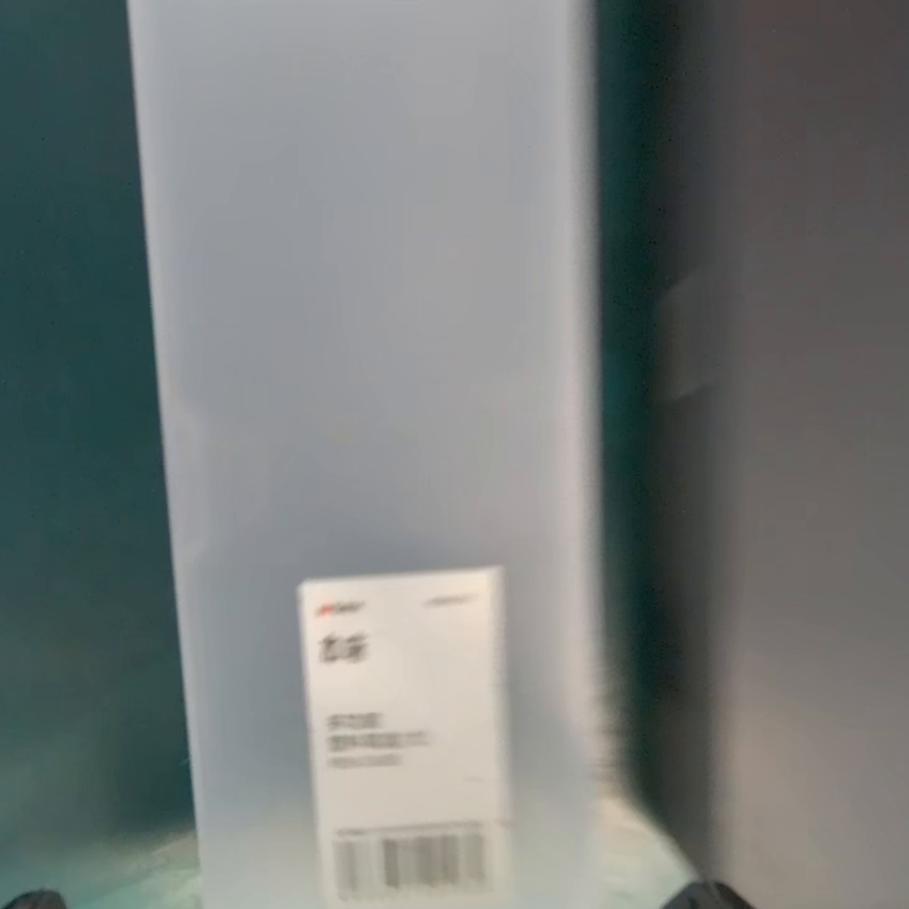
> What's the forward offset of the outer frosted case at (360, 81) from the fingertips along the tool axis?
0.053m.
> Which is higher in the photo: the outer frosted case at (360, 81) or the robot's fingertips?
The outer frosted case at (360, 81).
